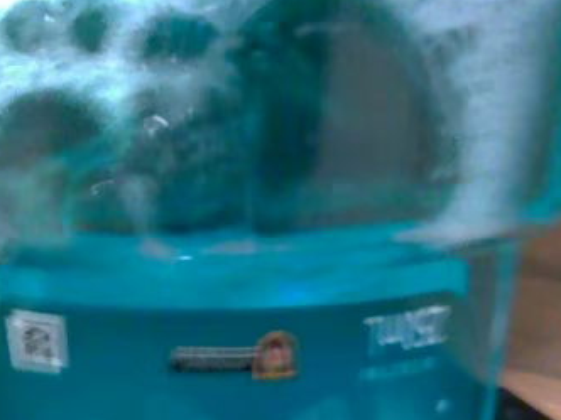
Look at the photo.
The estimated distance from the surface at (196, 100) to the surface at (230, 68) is 0.6 centimetres.
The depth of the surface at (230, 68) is 6.4 centimetres.
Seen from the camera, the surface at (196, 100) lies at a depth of 6.3 centimetres.
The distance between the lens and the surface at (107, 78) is 6.2 centimetres.
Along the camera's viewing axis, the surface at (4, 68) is 6.4 centimetres out.
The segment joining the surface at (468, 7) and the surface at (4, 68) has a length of 6.0 centimetres.
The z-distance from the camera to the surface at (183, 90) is 6.2 centimetres.
